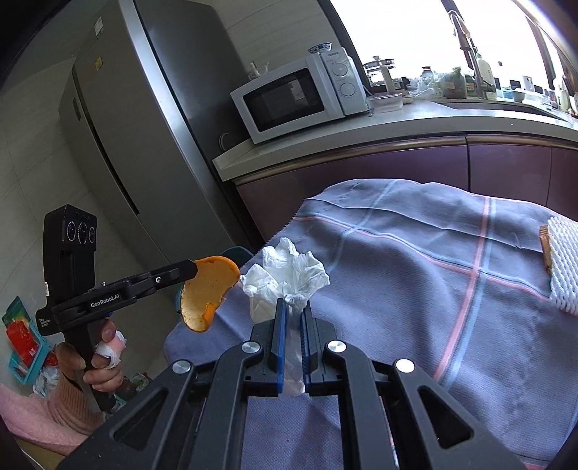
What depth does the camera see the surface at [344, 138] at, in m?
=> 0.493 m.
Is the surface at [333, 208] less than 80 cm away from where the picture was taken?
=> Yes.
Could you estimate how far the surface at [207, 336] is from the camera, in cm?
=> 24.0 cm.
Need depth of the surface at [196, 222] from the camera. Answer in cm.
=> 75.1 cm.
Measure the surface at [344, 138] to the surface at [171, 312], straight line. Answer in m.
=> 1.628 m.
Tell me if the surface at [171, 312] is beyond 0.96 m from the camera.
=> Yes.
